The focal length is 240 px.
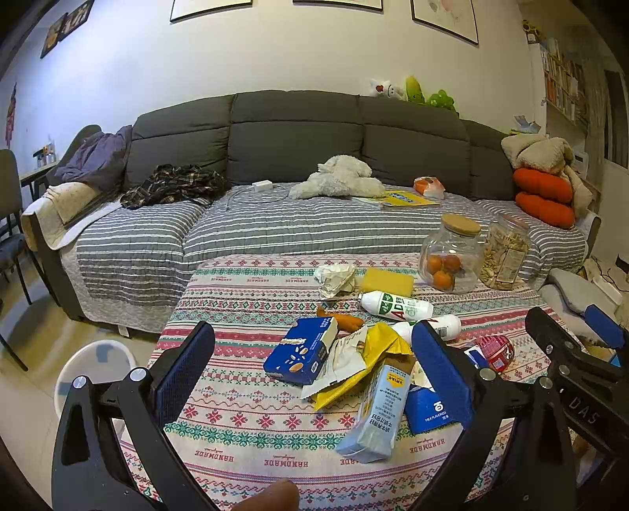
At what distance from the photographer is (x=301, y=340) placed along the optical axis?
0.274 m

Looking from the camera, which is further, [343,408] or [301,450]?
[343,408]

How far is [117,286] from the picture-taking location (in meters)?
0.522

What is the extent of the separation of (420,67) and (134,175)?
62.07 inches

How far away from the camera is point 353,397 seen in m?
0.238

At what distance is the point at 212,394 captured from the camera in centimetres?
22.9

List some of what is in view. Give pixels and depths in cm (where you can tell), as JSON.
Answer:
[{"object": "white bin", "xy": [94, 366]}, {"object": "dark blue biscuit box", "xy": [301, 350], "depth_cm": 25.8}, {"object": "grey sofa", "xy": [295, 138], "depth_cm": 91.6}, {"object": "yellow wrapper", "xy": [377, 350], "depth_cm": 23.0}, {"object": "patterned tablecloth", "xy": [236, 421], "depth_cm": 20.4}, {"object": "light blue carton", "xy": [379, 413], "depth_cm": 17.0}]

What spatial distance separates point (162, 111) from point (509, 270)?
4.924 ft

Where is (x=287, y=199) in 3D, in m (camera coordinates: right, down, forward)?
(-0.082, -0.174, 0.717)

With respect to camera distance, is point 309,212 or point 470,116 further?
point 470,116

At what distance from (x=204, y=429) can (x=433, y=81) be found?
1627 mm

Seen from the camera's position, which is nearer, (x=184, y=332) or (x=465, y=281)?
(x=184, y=332)

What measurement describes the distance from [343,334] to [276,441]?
0.584 ft

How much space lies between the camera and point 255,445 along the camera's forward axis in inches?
7.11

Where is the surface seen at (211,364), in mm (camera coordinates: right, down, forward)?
(-131, 137, 268)

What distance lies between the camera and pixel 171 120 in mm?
868

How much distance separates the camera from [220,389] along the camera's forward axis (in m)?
0.237

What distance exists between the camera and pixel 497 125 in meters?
1.075
